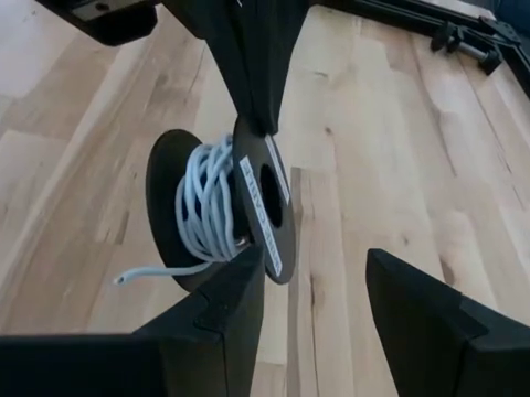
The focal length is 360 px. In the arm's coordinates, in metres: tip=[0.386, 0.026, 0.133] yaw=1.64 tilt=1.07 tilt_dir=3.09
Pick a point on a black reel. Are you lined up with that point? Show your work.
Black reel: pixel (260, 210)
Going straight down, the gripper lands at: (249, 375)
Offset right in the picture ≈ -0.018 m (measured in the arm's xy plane; from this camera angle, the point appears right of the landing spot)
Offset up in the picture ≈ 0.021 m
Picture right, in the arm's axes = (cos(yaw), sin(yaw)) = (cos(1.64), sin(1.64)) = (-0.069, 0.998)
Picture up, in the arm's axes = (-sin(yaw), cos(yaw)) = (-0.998, -0.069)
Move = offset right * picture right + offset up * picture up = -0.018 * (-0.069, 0.998) + 0.021 * (-0.998, -0.069) = (-0.020, -0.019) m
New position = tip + move = (0.386, 0.026) + (-0.020, -0.019) = (0.366, 0.007) m
Distance to move = sqrt((-0.020)^2 + (-0.019)^2) = 0.028 m
Lined up (within 0.02 m)? 0.028 >= 0.02, so no
